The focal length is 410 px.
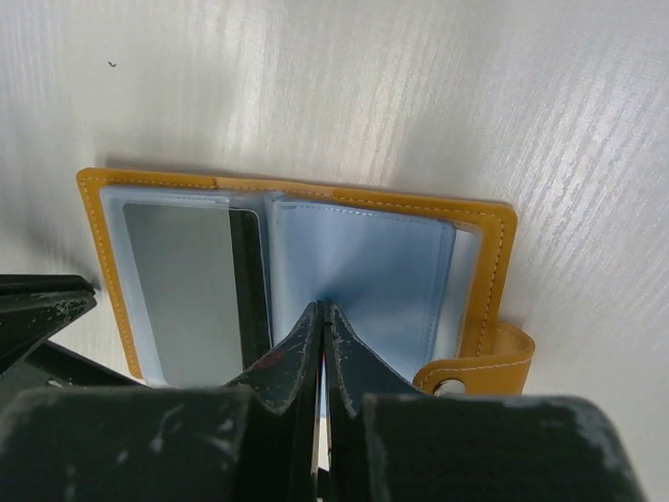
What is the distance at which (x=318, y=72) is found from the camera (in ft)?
0.411

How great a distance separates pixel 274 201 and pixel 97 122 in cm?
8.1

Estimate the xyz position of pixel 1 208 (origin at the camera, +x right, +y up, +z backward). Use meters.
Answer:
(-0.160, 0.022, -0.195)

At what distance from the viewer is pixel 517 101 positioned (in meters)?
0.112

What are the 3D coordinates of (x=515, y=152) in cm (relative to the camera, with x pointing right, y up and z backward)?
(5.2, 2.9, -11.7)

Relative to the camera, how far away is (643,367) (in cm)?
13.1

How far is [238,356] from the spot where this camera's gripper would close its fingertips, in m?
0.047

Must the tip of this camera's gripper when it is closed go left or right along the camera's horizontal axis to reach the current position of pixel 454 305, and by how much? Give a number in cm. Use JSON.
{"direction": "right", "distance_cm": 4.4}

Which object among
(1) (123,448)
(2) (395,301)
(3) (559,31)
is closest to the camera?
(1) (123,448)

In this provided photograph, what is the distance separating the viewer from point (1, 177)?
186mm

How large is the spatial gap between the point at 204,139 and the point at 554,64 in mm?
112

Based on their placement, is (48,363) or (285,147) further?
(48,363)

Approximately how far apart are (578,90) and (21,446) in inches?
5.12

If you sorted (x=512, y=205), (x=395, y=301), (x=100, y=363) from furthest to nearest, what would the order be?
(x=100, y=363) > (x=395, y=301) > (x=512, y=205)

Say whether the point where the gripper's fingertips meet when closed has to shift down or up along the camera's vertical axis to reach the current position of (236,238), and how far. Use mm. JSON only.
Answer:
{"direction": "up", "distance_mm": 26}

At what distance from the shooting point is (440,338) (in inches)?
5.71

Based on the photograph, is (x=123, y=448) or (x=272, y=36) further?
(x=272, y=36)

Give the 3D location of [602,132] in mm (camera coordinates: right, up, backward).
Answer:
(72, 33, -109)

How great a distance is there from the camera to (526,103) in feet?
0.366

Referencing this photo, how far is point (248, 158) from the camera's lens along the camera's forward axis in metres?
0.144

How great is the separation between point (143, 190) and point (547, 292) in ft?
0.477

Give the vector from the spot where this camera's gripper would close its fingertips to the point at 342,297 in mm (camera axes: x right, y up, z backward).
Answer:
(7, 5, 0)

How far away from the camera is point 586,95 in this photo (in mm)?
107

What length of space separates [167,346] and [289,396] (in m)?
0.129

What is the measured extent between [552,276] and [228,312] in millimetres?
116

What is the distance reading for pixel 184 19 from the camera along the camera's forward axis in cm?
13.1

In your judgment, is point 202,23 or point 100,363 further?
point 100,363
